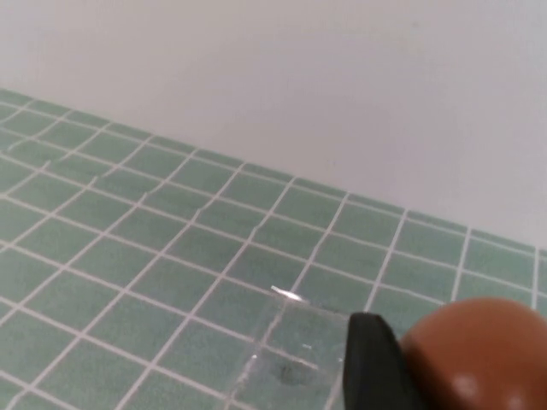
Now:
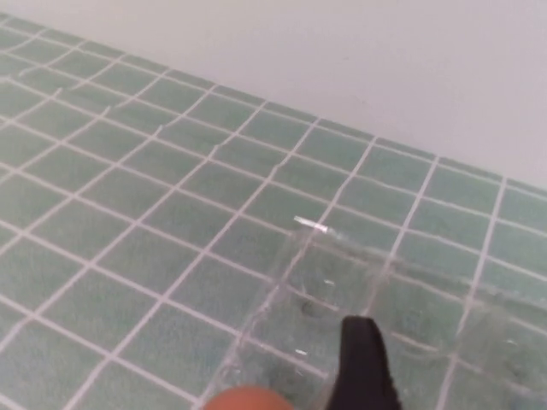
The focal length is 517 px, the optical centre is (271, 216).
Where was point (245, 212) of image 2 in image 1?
[228, 274]
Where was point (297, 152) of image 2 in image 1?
[275, 212]
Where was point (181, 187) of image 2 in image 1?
[166, 253]
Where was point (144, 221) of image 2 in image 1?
[131, 289]
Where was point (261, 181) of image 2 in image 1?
[241, 243]
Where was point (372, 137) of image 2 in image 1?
[344, 193]
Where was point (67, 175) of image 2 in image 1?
[57, 246]
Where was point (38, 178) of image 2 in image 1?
[30, 251]
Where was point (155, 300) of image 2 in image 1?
[143, 367]
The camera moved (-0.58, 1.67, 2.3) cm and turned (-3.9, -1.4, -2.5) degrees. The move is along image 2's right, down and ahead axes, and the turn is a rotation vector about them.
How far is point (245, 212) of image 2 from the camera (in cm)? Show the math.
Same point in image 1: (228, 274)
Lens distortion: small
Without the rotation = (228, 274) rotated by (3.9, 1.4, 2.5) degrees = (239, 237)
Parallax in y = 237 - 212 = 25 px
Pixels from centre = 237 - 216 = 21 px
Depth = (focal length · move down - pixels from centre · move ahead) / parallax = (517 · 1.67 - 21 · 2.3) / 25 = (863.39 - 48.3) / 25 = 815.09 / 25 = 32.6 cm
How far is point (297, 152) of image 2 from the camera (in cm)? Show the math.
Same point in image 1: (275, 212)
Lens distortion: small
Without the rotation = (275, 212) rotated by (3.9, 1.4, 2.5) degrees = (289, 177)
Parallax in y = 177 - 152 = 25 px
Pixels from centre = 177 - 216 = -39 px
Depth = (focal length · move down - pixels from centre · move ahead) / parallax = (517 · 1.67 - (-39) · 2.3) / 25 = (863.39 - (-89.7)) / 25 = 953.09 / 25 = 38.1 cm
